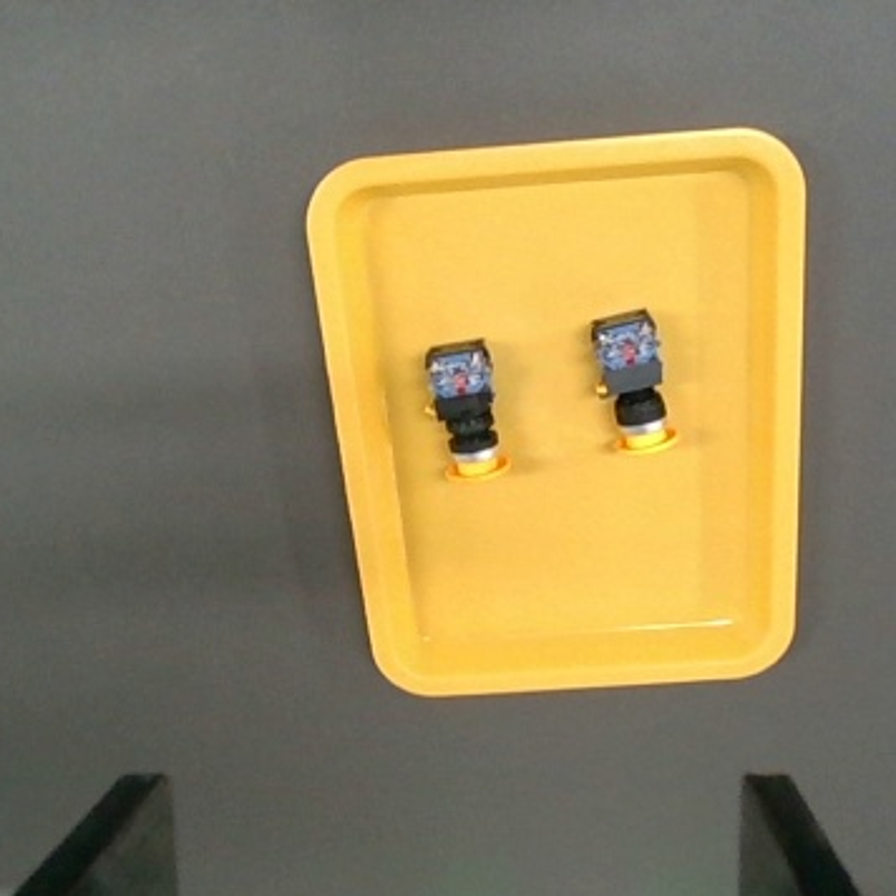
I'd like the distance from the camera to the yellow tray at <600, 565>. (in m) approx. 0.623 meters
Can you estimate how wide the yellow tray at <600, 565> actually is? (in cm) approx. 26.3 centimeters
